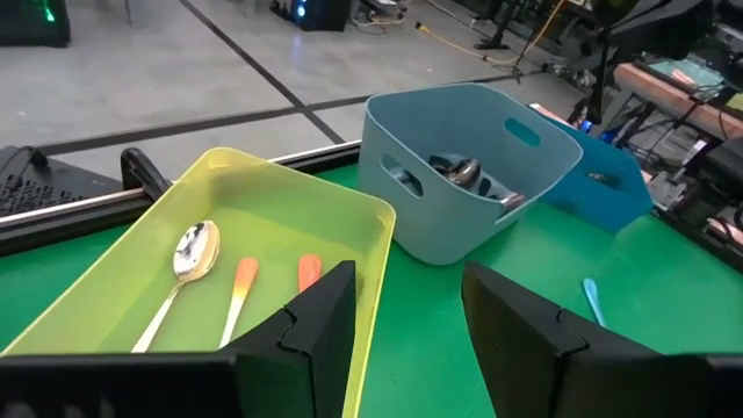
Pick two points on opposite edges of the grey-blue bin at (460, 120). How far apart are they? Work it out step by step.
Actual size ≈ 19.8 cm
Opposite edges: (394, 93), (513, 221)
Size in the image = sqrt((513 - 394)^2 + (221 - 93)^2) = 175 px
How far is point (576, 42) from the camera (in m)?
3.65
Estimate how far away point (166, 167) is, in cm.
153.3
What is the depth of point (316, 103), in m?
2.24
